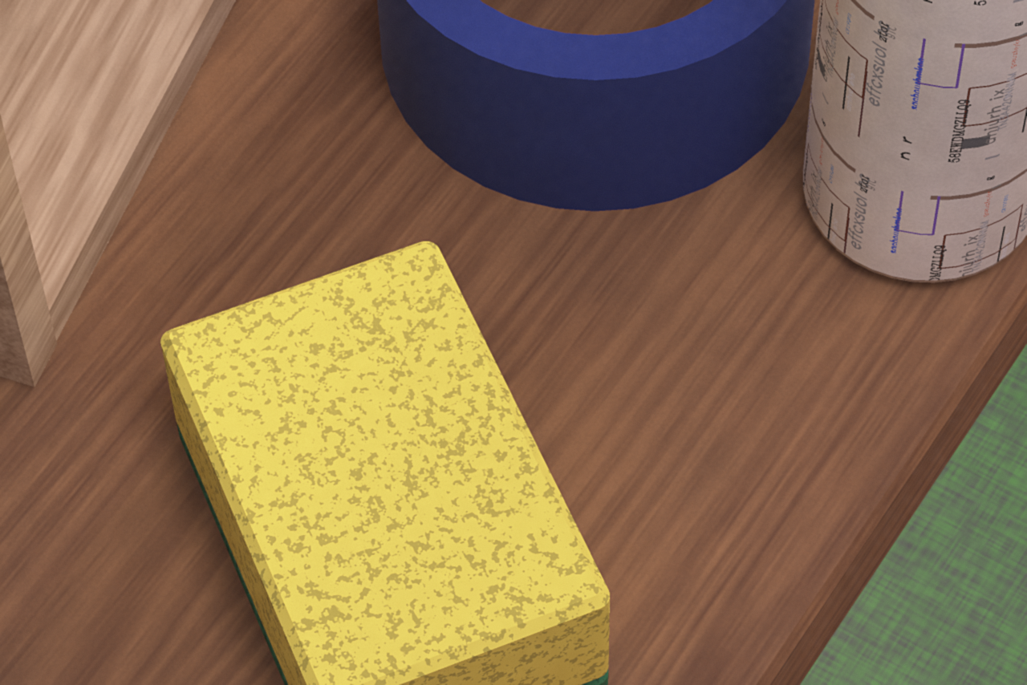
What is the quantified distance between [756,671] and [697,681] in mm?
12

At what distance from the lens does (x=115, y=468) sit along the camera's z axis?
68.8cm

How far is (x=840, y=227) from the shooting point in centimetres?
70.3

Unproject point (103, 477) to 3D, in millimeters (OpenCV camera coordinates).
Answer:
(-88, 29, 686)

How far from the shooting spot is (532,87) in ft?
2.258

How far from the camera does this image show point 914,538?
1658 millimetres

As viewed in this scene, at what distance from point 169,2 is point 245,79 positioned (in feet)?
0.082

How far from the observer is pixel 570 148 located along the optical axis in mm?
704

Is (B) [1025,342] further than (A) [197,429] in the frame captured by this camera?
Yes

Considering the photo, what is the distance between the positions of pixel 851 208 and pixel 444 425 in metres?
0.110

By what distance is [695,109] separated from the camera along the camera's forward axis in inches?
27.51

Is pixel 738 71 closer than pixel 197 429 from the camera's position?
No

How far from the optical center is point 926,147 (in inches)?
26.18

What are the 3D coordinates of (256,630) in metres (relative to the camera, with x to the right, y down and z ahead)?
(-0.053, 0.060, 0.666)

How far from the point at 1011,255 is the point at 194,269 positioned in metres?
0.182

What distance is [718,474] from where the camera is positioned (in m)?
0.684

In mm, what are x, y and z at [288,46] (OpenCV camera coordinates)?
(-53, -69, 750)

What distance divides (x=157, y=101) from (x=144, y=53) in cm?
1.4

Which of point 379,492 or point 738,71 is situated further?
point 738,71

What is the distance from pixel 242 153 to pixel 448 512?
5.27 inches

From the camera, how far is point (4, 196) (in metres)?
0.649
